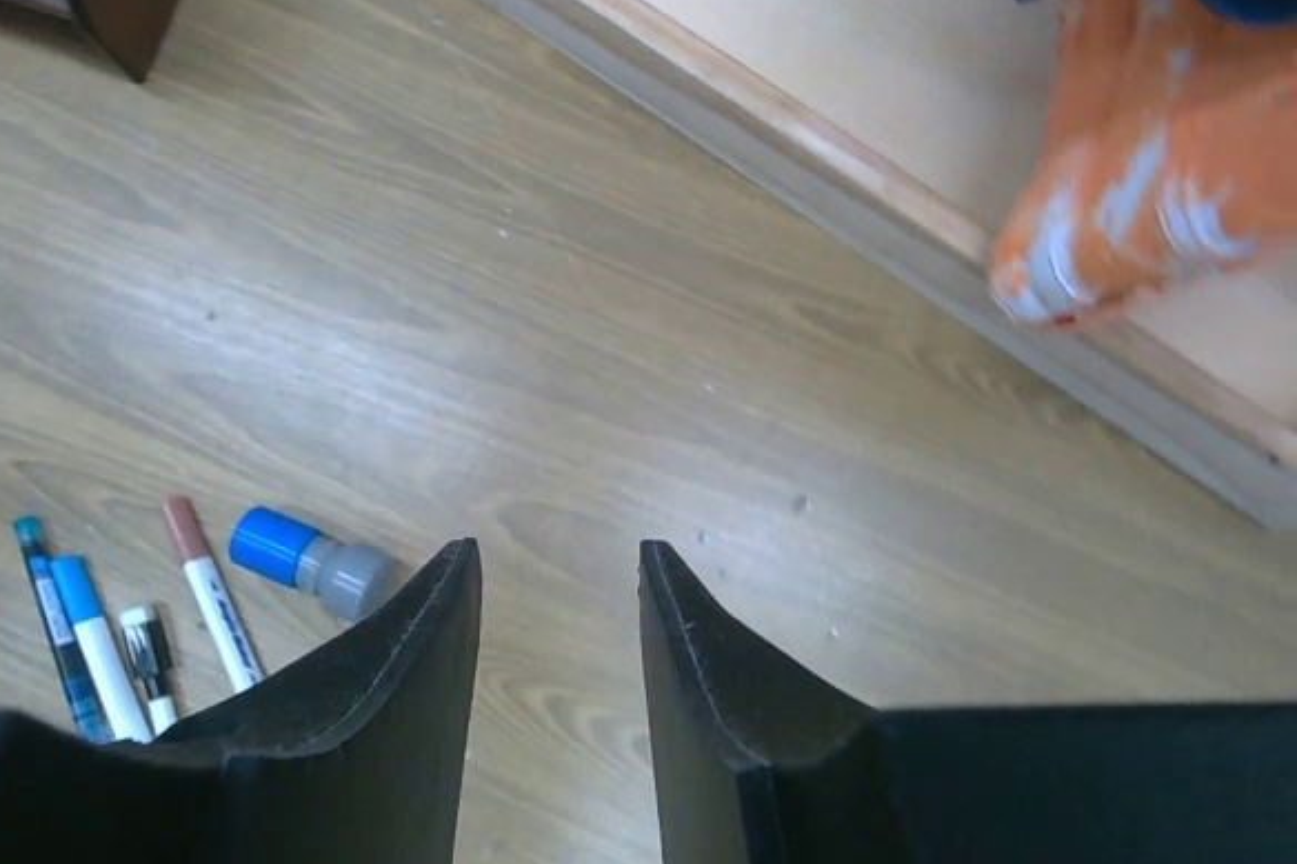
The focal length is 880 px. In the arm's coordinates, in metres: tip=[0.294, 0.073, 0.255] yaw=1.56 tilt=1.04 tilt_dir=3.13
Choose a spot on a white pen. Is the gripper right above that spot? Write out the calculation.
White pen: at (223, 623)
Where the gripper would land: (574, 580)
Offset right in the image ~ -0.153 m
Offset up in the image ~ -0.018 m
Image right, in the arm's axes = (cos(yaw), sin(yaw)) = (cos(1.56), sin(1.56)) = (0.011, 1.000)
Image up, in the arm's axes = (-sin(yaw), cos(yaw)) = (-1.000, 0.011)
Move = offset right * image right + offset up * image up = -0.153 * (0.011, 1.000) + (-0.018) * (-1.000, 0.011) = (0.016, -0.153) m
New position = tip + move = (0.294, 0.073) + (0.016, -0.153) = (0.310, -0.080) m
Length of the move = sqrt(0.016**2 + (-0.153)**2) = 0.154 m
Lined up (within 0.02 m)? 0.154 >= 0.02, so no
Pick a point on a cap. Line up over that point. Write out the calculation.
Cap: at (267, 540)
Where the gripper would land: (574, 580)
Offset right in the image ~ -0.128 m
Offset up in the image ~ 0.017 m
Image right, in the arm's axes = (cos(yaw), sin(yaw)) = (cos(1.56), sin(1.56)) = (0.011, 1.000)
Image up, in the arm's axes = (-sin(yaw), cos(yaw)) = (-1.000, 0.011)
Move = offset right * image right + offset up * image up = -0.128 * (0.011, 1.000) + 0.017 * (-1.000, 0.011) = (-0.018, -0.128) m
New position = tip + move = (0.294, 0.073) + (-0.018, -0.128) = (0.276, -0.055) m
Length of the move = sqrt((-0.018)**2 + (-0.128)**2) = 0.129 m
Lined up already (within 0.02 m)? 0.129 >= 0.02, so no
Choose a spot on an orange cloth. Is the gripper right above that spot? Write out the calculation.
Orange cloth: at (1167, 183)
Where the gripper would land: (574, 580)
Offset right in the image ~ 0.178 m
Offset up in the image ~ 0.111 m
Image right, in the arm's axes = (cos(yaw), sin(yaw)) = (cos(1.56), sin(1.56)) = (0.011, 1.000)
Image up, in the arm's axes = (-sin(yaw), cos(yaw)) = (-1.000, 0.011)
Move = offset right * image right + offset up * image up = 0.178 * (0.011, 1.000) + 0.111 * (-1.000, 0.011) = (-0.109, 0.179) m
New position = tip + move = (0.294, 0.073) + (-0.109, 0.179) = (0.185, 0.252) m
Length of the move = sqrt((-0.109)**2 + 0.179**2) = 0.210 m
Lined up (within 0.02 m)? 0.210 >= 0.02, so no
